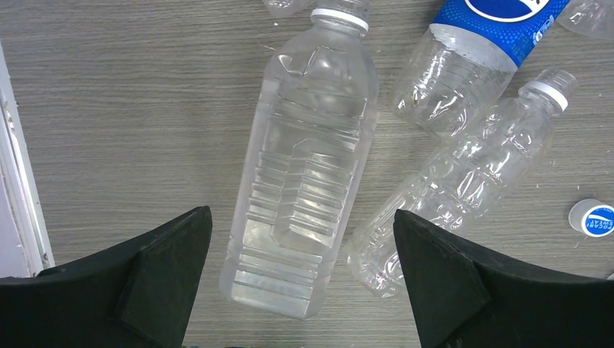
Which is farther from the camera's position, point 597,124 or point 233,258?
point 597,124

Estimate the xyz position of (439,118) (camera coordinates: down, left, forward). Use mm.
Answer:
(-39, -92, 217)

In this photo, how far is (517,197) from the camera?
0.277 meters

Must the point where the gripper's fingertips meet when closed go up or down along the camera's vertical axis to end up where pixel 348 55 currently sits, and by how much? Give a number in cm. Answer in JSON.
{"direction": "up", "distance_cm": 9.2}

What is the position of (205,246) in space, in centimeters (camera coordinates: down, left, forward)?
(3.2, 4.6, 14.0)

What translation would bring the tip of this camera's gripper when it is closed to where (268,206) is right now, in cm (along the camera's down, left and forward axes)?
(0.3, 2.2, 6.0)

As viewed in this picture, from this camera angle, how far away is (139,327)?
86 millimetres

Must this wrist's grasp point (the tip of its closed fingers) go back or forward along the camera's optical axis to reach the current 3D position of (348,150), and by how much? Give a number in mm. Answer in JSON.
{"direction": "forward", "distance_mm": 52}

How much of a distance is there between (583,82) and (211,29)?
12.16 inches

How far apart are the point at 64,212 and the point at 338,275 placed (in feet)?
0.912

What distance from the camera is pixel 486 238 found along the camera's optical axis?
0.288 m

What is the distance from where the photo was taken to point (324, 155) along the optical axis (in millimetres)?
201

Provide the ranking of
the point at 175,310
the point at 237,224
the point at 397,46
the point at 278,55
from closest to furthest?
1. the point at 175,310
2. the point at 278,55
3. the point at 237,224
4. the point at 397,46

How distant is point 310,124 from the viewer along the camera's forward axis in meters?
0.196

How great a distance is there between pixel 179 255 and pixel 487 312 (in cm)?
9.6

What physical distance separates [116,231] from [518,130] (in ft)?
1.181

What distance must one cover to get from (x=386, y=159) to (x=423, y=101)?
0.074 meters

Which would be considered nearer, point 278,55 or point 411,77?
point 278,55

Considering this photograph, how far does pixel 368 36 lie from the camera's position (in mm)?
255

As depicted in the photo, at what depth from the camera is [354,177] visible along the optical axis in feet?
0.683

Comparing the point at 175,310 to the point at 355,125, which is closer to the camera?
the point at 175,310

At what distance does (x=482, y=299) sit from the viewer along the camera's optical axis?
7.4cm

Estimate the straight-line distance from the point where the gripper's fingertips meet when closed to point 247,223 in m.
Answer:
0.075

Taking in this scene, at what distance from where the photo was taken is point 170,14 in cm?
25.8

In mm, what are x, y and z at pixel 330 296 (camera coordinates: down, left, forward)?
(121, -24, 312)

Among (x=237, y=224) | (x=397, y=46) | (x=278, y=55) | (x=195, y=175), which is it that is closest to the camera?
(x=278, y=55)

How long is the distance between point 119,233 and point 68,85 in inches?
5.64
